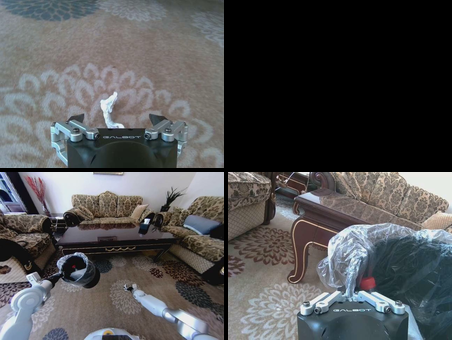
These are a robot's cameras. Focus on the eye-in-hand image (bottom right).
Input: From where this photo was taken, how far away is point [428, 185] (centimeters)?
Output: Approximately 229.4 cm
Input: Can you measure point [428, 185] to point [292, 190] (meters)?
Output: Approximately 2.299 m
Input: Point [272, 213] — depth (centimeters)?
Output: Approximately 128.3 cm
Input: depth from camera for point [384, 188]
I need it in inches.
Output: Approximately 82.2 in
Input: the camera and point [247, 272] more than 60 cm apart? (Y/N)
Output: Y
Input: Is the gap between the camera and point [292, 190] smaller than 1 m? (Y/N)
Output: N
